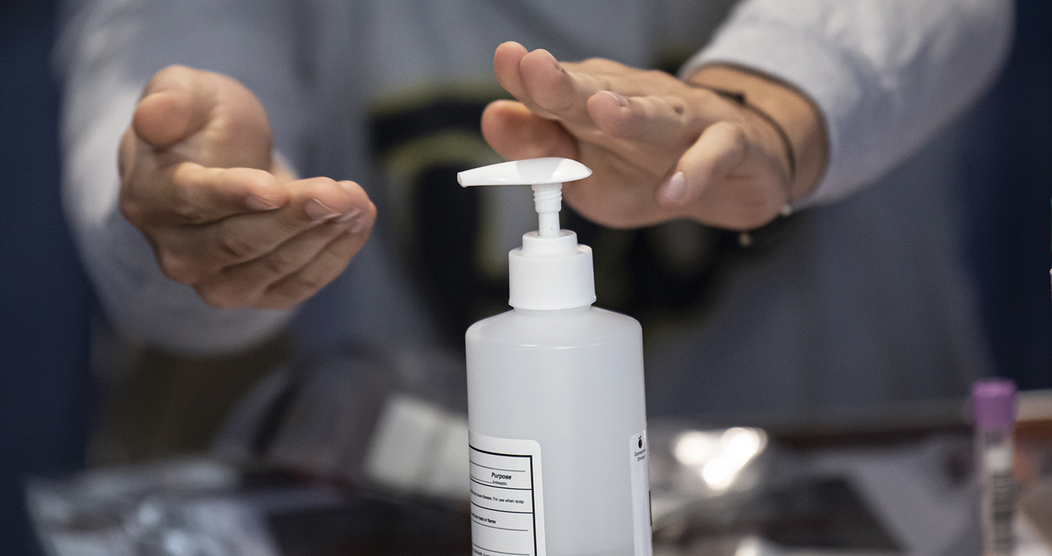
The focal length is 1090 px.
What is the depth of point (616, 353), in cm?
39.9
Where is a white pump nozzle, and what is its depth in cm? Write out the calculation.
Location: (548, 245)
Opposite edges: (523, 160), (562, 308)
Size in pixels = √((562 - 523)² + (308 - 160)²) = 153 px
Actual size ≈ 5.7 cm
Depth = focal length · actual size / size in pixels = 1090 · 5.7 / 153 = 40.6 cm
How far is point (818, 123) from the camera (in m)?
0.56
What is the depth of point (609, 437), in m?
0.40
